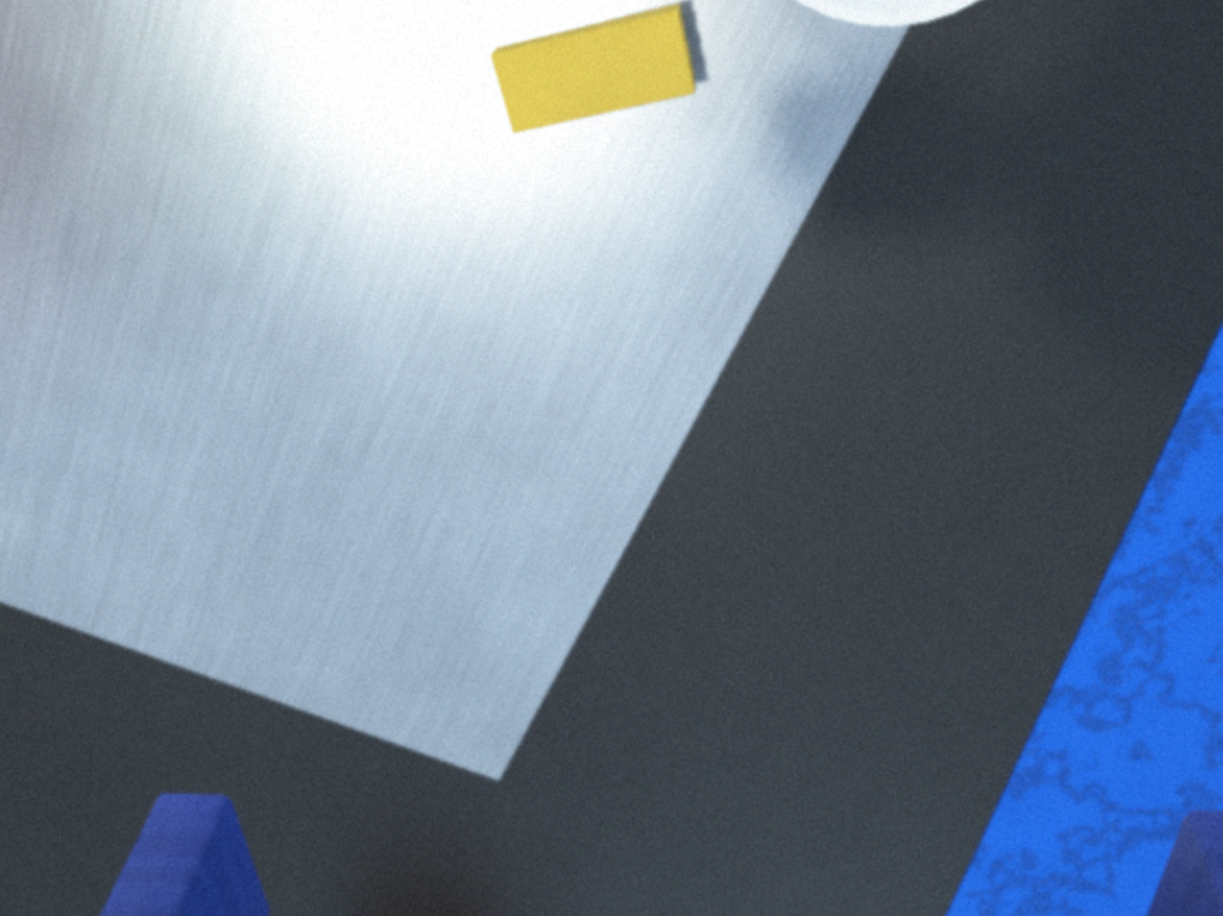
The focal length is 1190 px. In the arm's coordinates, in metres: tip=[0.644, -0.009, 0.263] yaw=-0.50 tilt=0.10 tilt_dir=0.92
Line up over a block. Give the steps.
Block: at (594, 68)
Where the gripper would land: (703, 174)
Error right in the image ~ -0.030 m
Error up in the image ~ 0.032 m
Image right, in the arm's axes = (cos(yaw), sin(yaw)) = (cos(-0.50), sin(-0.50)) = (0.878, -0.479)
Image up, in the arm's axes = (-sin(yaw), cos(yaw)) = (0.479, 0.878)
Move = error right * image right + error up * image up = -0.030 * (0.878, -0.479) + 0.032 * (0.479, 0.878) = (-0.011, 0.042) m
Target = tip + move = (0.644, -0.009) + (-0.011, 0.042) = (0.633, 0.033) m
Length of the move = sqrt((-0.011)**2 + 0.042**2) = 0.043 m
Already lined up (within 0.02 m)? 0.043 >= 0.02, so no
